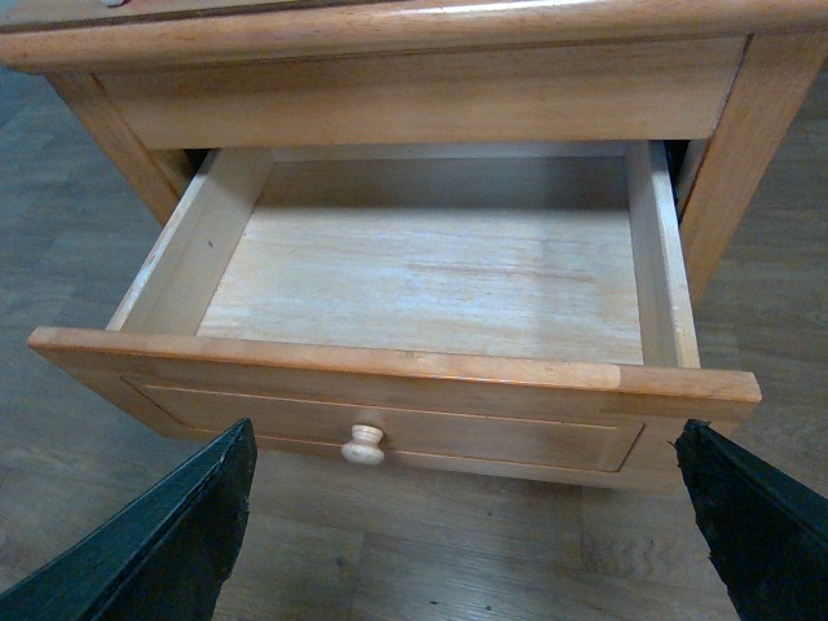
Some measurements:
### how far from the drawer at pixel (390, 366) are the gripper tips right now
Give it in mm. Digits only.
143

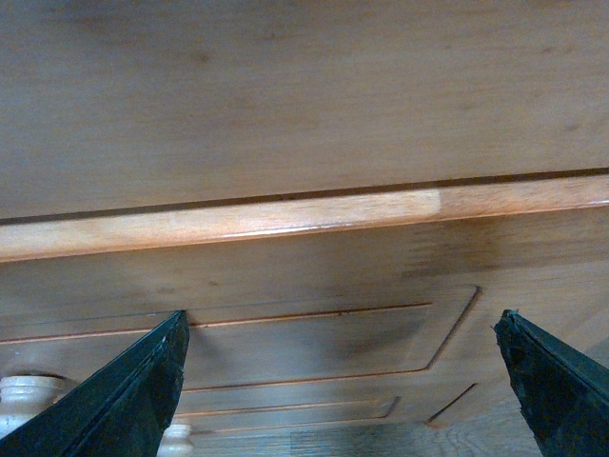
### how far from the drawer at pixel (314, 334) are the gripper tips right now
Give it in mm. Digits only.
15

